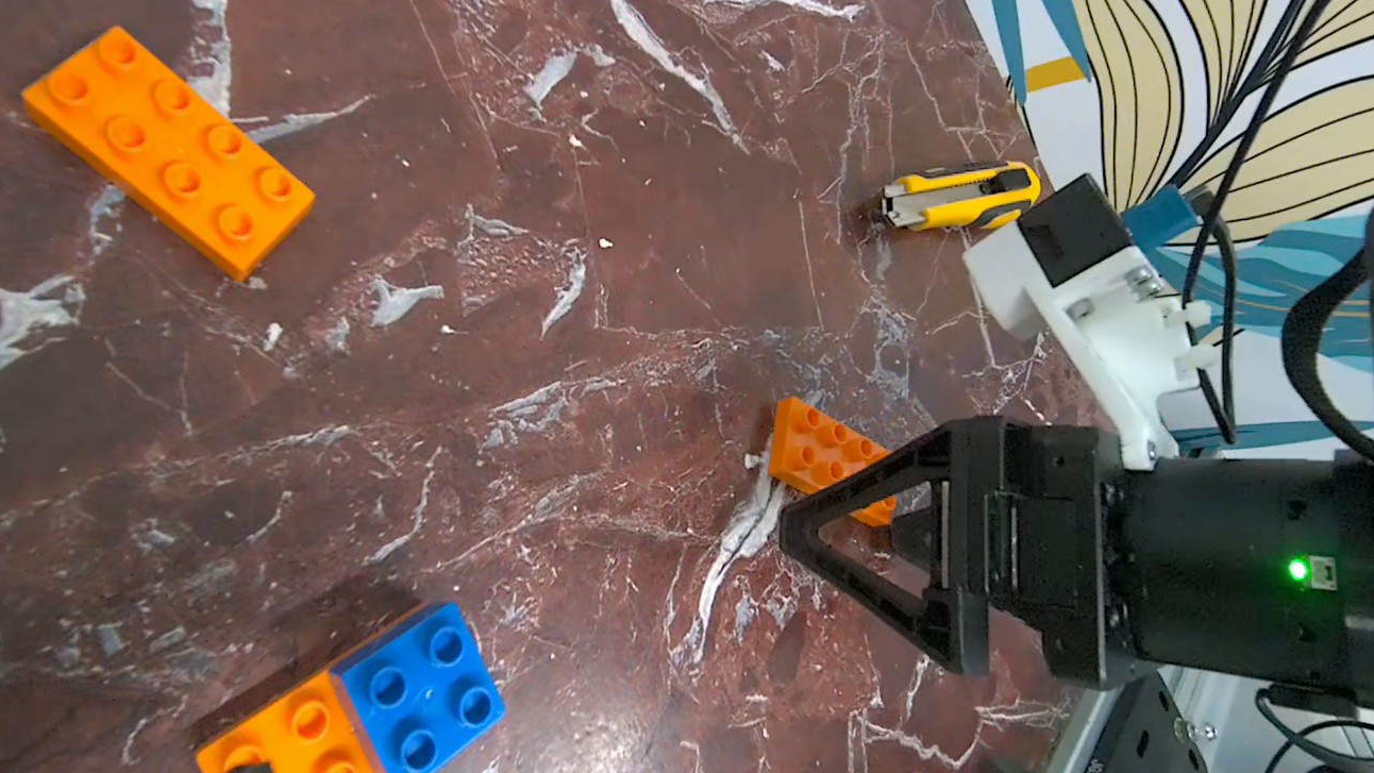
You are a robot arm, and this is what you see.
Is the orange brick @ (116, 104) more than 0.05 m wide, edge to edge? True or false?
false
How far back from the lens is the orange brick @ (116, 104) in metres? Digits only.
0.190
